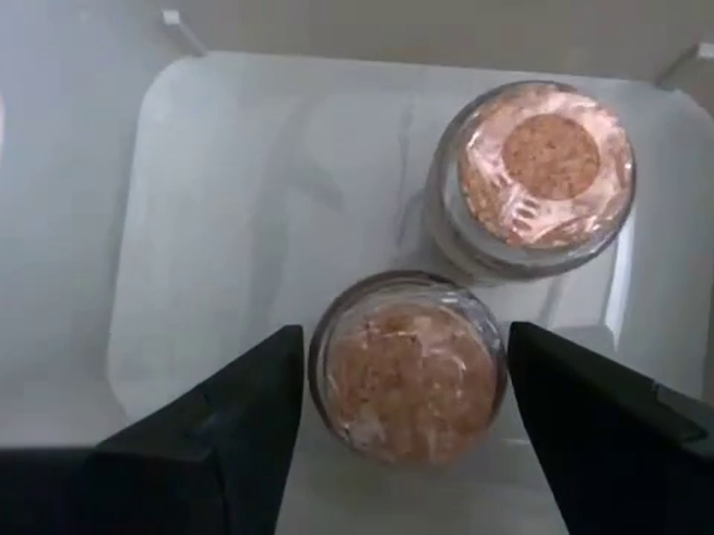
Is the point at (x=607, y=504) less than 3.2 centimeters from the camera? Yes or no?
no

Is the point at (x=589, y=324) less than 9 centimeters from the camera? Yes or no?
no

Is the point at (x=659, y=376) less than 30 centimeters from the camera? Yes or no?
yes

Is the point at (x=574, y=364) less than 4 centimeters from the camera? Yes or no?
no

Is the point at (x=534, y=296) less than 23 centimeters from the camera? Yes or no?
yes

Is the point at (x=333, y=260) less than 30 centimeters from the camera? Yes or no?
yes

